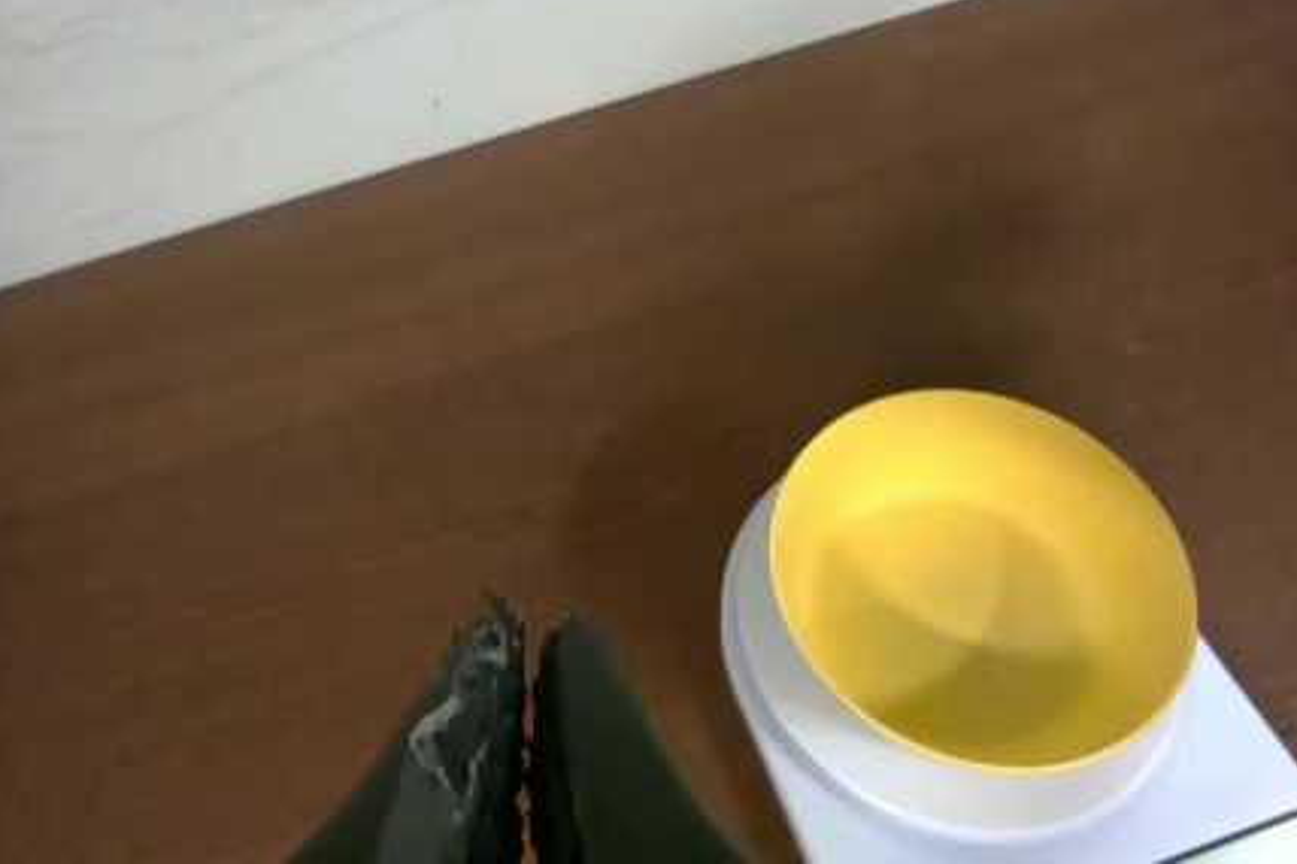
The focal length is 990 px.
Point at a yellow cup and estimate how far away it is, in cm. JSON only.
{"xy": [980, 571], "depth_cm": 33.4}
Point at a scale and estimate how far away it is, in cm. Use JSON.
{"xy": [1222, 804], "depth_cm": 29.9}
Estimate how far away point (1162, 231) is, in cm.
46.4
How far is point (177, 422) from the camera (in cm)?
47.3
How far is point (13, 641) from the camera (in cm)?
41.3
